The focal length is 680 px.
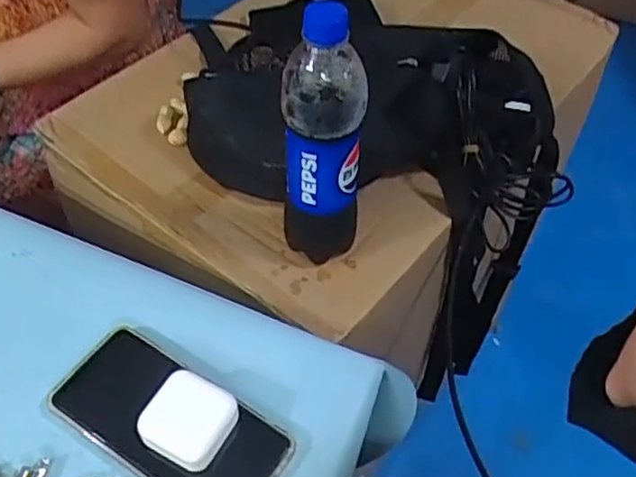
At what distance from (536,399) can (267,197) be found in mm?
998

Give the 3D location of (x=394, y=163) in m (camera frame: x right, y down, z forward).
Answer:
(0.078, -0.076, 0.686)

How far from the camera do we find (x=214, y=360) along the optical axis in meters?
0.510

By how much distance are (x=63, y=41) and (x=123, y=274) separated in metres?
0.443

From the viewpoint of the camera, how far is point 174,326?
52.3 centimetres

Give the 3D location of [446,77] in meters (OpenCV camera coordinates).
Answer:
(0.131, -0.165, 0.690)

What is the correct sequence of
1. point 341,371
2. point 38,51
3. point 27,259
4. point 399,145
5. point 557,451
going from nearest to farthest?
1. point 341,371
2. point 27,259
3. point 399,145
4. point 38,51
5. point 557,451

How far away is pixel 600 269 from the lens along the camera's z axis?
147.3 centimetres

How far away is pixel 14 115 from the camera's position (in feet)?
3.060

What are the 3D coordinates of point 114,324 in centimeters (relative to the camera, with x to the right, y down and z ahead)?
(-15.5, 6.5, 51.8)

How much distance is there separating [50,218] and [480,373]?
910mm

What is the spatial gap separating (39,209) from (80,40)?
23.3 cm

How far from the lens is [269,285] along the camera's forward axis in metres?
0.591

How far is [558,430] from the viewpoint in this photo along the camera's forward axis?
139.1 cm

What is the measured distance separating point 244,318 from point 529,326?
101.2 cm

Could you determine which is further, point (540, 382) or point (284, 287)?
point (540, 382)

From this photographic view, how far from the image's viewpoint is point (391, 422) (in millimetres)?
606

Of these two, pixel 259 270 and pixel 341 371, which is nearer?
pixel 341 371

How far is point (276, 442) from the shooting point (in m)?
0.463

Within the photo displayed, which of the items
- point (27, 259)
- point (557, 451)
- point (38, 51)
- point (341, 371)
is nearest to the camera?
point (341, 371)

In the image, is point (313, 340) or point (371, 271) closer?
point (313, 340)

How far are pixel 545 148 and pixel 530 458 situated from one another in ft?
2.839

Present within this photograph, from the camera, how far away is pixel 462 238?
0.665m
